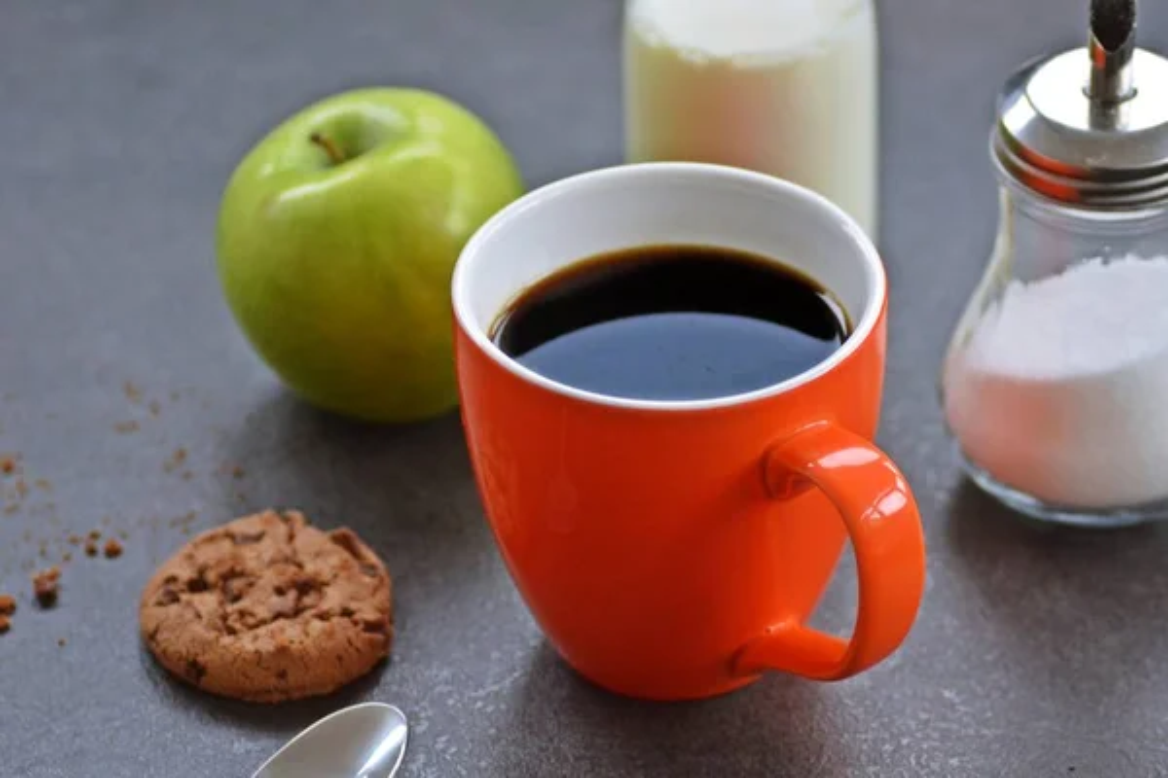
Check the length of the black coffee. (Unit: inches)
3.0 inches
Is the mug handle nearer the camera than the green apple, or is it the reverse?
The mug handle
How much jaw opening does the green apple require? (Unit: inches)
3.0 inches
